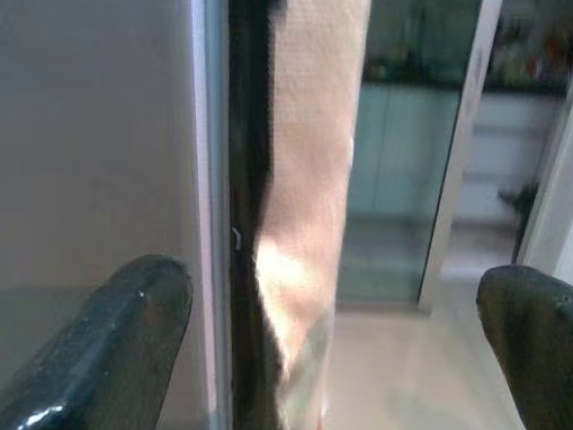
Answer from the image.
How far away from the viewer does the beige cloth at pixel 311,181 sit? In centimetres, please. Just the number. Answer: 12.7
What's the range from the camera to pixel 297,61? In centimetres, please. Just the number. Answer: 11.0
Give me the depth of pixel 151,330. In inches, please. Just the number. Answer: 3.0
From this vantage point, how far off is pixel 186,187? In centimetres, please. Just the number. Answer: 11.7
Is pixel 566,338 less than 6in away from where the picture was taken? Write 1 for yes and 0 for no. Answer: 1
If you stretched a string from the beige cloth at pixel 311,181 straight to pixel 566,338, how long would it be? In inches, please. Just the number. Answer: 2.9
